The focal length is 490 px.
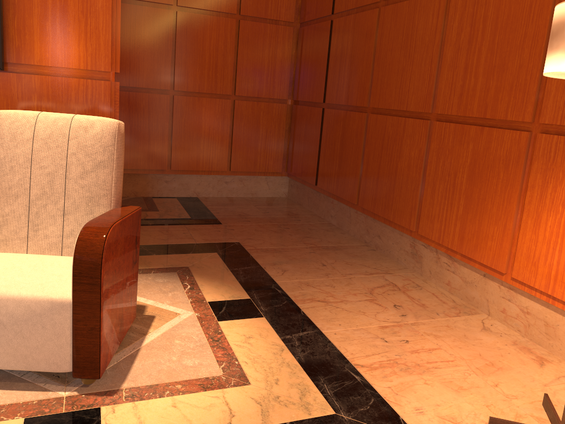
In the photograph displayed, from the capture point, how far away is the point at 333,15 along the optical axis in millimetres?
4489

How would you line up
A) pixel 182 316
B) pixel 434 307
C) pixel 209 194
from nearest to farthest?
pixel 182 316
pixel 434 307
pixel 209 194

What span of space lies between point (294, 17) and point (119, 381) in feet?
13.8

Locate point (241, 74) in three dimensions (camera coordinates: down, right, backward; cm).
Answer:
(-122, -42, -506)

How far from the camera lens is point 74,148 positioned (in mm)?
2080

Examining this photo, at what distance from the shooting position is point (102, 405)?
1722mm

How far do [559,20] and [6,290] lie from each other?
6.49ft

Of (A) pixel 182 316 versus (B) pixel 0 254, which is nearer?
(B) pixel 0 254

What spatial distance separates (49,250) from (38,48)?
41.7 inches

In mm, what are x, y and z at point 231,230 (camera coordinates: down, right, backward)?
(315, -423, -4048)

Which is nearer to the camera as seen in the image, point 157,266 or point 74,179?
point 74,179

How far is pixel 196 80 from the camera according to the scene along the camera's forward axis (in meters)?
4.91

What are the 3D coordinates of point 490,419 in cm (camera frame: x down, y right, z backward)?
(81, 74, -175)

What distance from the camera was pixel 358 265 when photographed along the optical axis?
3.43m

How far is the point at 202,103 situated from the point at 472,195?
3.03m

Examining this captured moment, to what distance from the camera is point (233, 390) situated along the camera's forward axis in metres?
1.87

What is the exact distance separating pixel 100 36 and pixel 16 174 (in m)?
0.89

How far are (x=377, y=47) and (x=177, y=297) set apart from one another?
2.40 metres

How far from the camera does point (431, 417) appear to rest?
1813 millimetres

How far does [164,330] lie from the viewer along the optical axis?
7.52 feet

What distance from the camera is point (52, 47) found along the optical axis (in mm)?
2476

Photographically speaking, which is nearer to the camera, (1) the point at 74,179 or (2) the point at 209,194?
(1) the point at 74,179

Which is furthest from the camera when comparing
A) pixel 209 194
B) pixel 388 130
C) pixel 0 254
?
pixel 209 194
